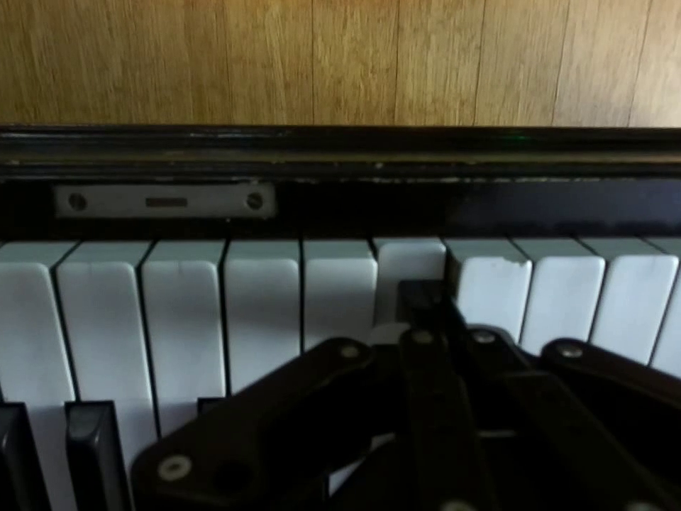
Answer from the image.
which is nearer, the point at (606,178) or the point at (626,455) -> point at (626,455)
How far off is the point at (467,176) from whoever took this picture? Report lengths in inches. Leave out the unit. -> 6.7
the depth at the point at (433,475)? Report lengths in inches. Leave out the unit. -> 3.0
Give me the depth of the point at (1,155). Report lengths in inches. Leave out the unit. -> 6.5
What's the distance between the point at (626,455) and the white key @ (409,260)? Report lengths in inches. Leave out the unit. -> 3.5
